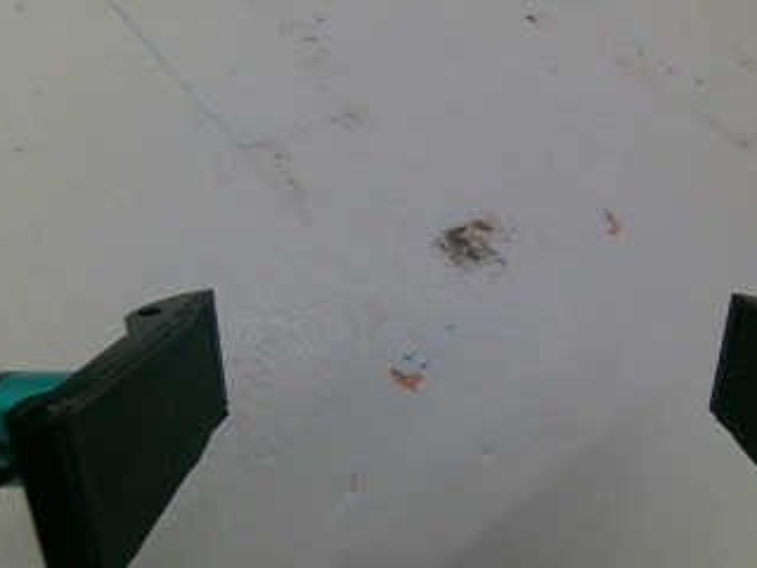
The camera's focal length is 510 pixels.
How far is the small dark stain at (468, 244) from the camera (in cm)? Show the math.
True span ≈ 2.0 cm
Opposite edges: (442, 248), (498, 240)
Span in pixels = √((498 - 442)² + (248 - 240)²) = 57 px
Depth = focal length × true span / span in pixels = 510 × 2.0 / 57 = 17.9 cm
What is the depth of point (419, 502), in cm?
12.4
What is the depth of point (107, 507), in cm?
6.0
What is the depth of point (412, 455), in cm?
13.1
